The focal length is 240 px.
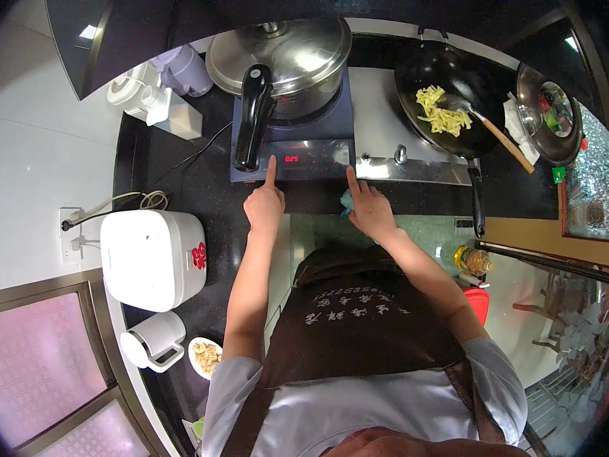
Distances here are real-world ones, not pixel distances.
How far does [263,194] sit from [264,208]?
0.104 feet

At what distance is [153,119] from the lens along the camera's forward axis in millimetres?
500

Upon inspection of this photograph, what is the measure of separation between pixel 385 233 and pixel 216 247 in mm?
524

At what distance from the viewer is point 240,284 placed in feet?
1.405

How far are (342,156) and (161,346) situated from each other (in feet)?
2.629

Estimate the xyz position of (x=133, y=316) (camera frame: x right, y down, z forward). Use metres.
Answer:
(-0.654, 0.340, 0.676)

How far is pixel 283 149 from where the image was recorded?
529 millimetres

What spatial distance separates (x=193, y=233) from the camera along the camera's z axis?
61.6 centimetres

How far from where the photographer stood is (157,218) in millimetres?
493

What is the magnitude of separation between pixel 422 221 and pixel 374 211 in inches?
45.57

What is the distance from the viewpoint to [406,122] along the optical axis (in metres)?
0.611

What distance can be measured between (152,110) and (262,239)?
19.22 inches

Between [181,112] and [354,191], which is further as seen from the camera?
[181,112]

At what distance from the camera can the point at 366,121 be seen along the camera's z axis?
627 millimetres

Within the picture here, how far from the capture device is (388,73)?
0.589 meters

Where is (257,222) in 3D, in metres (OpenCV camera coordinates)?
(-0.093, -0.012, 0.462)

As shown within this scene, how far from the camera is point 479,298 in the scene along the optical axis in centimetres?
107.9

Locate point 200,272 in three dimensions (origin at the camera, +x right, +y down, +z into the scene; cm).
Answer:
(-30.8, 13.2, 63.5)

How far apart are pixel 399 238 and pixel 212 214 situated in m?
0.562
